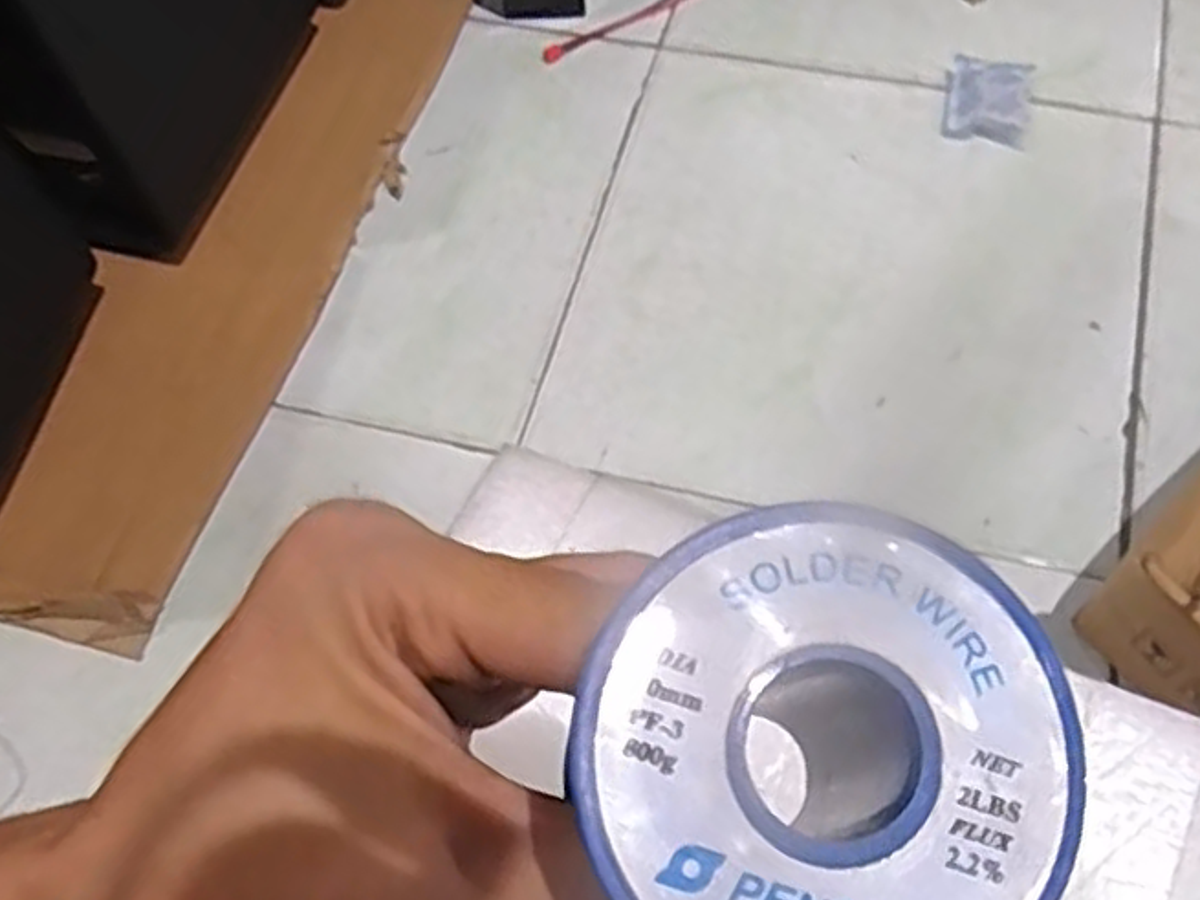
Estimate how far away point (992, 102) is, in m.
0.827
